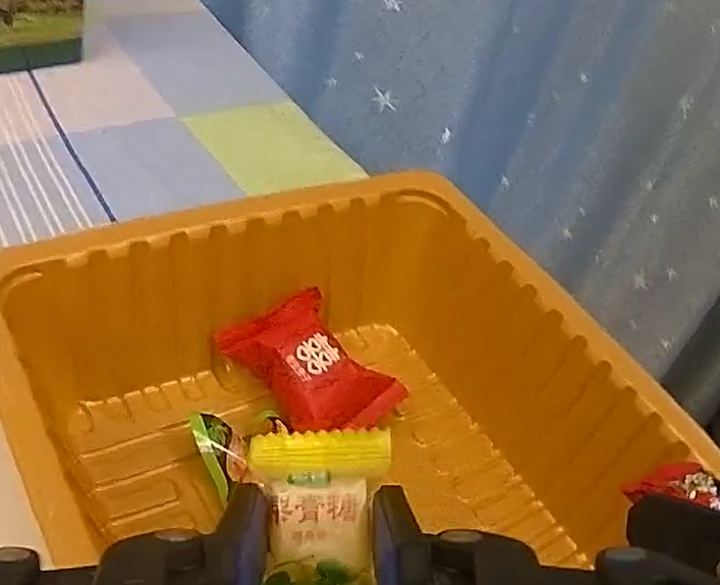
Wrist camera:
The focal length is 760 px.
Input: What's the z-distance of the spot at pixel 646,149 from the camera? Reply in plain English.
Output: Seen from the camera, the spot at pixel 646,149 lies at a depth of 96.4 cm.
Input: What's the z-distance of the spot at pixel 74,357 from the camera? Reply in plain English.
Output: Seen from the camera, the spot at pixel 74,357 lies at a depth of 27.0 cm.
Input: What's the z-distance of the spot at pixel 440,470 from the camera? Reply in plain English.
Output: Seen from the camera, the spot at pixel 440,470 lies at a depth of 30.3 cm.
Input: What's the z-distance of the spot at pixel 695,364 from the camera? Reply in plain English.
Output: Seen from the camera, the spot at pixel 695,364 lies at a depth of 130.7 cm.
